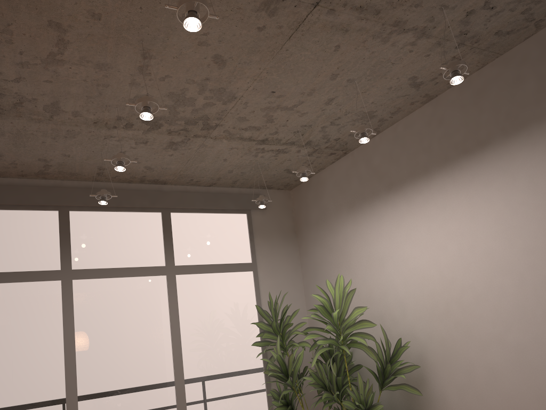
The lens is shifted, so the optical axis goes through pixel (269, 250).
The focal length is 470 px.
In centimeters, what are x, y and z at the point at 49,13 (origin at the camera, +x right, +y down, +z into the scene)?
(-112, -121, 241)

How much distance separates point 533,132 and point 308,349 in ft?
11.1

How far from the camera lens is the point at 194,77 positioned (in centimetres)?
314

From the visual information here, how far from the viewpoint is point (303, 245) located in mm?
5700

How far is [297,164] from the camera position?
5.04 m

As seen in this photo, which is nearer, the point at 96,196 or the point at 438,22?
the point at 438,22

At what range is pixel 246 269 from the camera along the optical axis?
213 inches

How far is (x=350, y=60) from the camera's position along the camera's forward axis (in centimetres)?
316

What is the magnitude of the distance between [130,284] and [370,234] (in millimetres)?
2457

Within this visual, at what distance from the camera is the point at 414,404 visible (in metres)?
4.15

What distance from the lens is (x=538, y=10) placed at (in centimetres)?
286

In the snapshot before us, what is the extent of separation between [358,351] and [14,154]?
367cm

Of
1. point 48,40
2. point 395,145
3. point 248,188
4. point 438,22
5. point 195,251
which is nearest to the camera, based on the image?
point 48,40

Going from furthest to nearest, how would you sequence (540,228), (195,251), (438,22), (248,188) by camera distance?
(248,188) → (195,251) → (540,228) → (438,22)

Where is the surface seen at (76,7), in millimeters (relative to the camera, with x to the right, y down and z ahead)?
(-978, -1231, 2386)

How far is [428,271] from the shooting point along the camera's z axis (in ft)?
13.0

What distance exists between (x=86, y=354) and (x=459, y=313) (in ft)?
11.0

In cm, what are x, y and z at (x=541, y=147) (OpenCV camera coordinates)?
(178, -68, 308)

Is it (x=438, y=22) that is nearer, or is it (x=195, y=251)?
(x=438, y=22)

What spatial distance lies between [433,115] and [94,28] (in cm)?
265

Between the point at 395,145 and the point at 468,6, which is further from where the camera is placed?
the point at 395,145

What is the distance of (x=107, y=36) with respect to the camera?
8.62 feet

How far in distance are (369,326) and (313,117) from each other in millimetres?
1793
